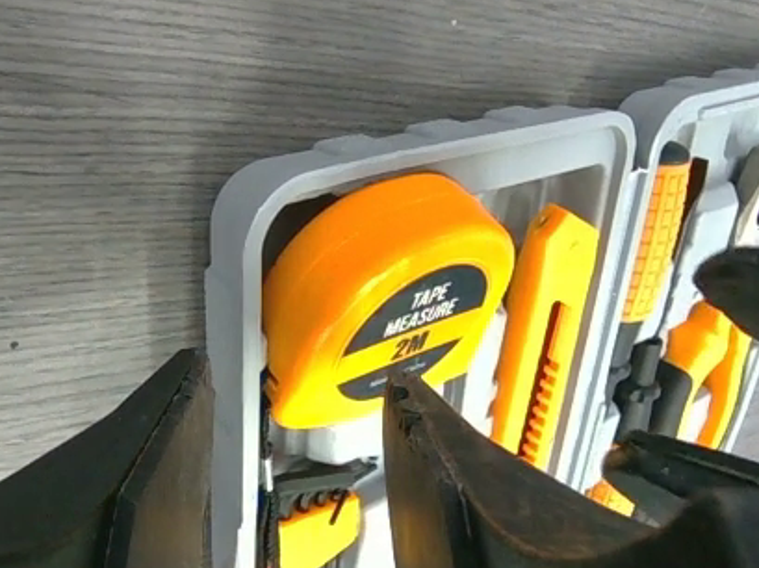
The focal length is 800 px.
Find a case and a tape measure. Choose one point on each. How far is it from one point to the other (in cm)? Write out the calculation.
Case: pixel (533, 158), depth ≈ 19.3 cm
Tape measure: pixel (385, 284), depth ≈ 15.5 cm
Difference across the image ≈ 5.0 cm
Depth difference = 19.3 - 15.5 = 3.8 cm
Total distance = sqrt(difference across the image^2 + depth difference^2) = sqrt(5.0^2 + 3.8^2) = 6.3 cm
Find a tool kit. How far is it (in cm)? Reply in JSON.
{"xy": [466, 255], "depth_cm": 16.6}
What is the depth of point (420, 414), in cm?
11.4
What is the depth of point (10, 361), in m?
0.157
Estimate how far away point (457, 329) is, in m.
0.186
